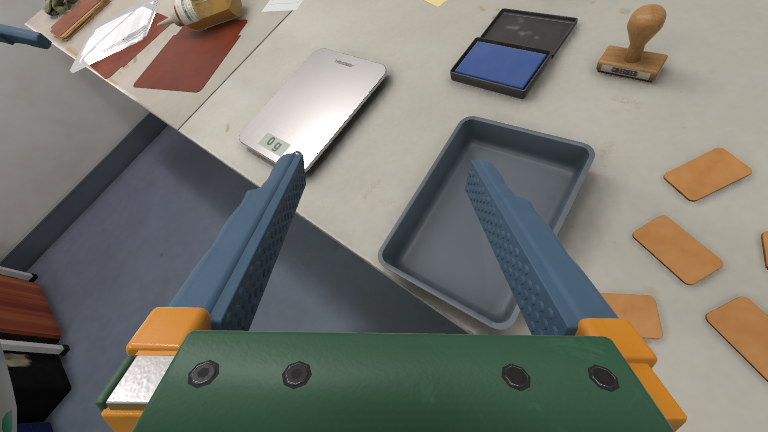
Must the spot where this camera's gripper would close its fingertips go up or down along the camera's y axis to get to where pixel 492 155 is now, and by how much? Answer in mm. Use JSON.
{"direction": "up", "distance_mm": 51}

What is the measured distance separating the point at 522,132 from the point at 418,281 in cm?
19.8

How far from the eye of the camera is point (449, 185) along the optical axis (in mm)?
399

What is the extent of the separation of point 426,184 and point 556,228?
0.138 metres

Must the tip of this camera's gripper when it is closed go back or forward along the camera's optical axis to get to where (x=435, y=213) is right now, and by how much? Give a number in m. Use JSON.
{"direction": "forward", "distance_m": 0.221}

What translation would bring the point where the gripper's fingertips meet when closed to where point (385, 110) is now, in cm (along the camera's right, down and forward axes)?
(0.1, -13.3, 32.4)

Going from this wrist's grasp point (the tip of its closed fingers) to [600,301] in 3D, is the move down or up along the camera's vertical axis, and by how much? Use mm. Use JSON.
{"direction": "down", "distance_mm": 44}

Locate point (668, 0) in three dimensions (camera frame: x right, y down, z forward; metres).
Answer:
(0.359, -0.272, 0.421)

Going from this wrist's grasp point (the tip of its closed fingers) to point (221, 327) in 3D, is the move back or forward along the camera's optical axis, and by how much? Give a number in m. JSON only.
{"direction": "back", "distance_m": 0.089}

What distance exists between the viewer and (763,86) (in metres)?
0.339

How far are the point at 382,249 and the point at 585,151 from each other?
0.744 ft

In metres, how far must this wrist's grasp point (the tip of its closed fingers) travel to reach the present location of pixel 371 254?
0.236

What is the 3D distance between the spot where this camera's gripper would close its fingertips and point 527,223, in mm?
75

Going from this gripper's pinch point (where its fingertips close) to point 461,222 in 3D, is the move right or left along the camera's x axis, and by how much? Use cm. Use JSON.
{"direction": "right", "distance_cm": 8.5}

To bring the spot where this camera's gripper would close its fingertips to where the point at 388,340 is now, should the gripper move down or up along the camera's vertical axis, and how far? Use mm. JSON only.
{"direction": "down", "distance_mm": 45}

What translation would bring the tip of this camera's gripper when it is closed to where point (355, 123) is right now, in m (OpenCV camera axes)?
(-0.044, -0.116, 0.331)

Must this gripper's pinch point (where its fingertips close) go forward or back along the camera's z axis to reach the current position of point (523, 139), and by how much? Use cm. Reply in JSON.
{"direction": "forward", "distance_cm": 20.3}

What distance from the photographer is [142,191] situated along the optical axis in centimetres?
186.3

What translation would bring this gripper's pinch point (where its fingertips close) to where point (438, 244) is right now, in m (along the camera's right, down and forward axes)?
(0.059, 0.053, 0.203)

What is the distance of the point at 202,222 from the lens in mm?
1601
